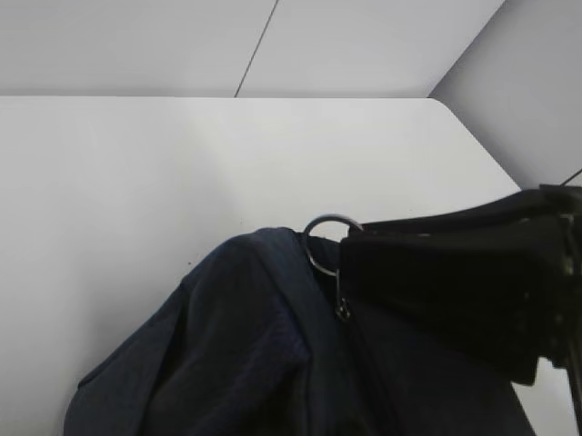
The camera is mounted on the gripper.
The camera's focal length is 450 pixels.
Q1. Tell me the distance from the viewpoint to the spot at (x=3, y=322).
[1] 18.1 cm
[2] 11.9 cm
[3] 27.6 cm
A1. [3] 27.6 cm

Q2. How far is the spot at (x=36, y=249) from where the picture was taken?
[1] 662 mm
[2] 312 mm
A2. [2] 312 mm

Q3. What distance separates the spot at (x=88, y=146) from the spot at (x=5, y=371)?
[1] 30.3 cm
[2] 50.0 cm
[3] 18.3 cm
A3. [3] 18.3 cm

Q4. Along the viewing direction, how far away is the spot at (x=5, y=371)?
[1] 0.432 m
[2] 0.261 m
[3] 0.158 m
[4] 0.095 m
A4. [2] 0.261 m

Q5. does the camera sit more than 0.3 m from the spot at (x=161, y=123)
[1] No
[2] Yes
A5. [2] Yes

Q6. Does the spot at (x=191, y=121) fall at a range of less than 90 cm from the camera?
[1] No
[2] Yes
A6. [2] Yes

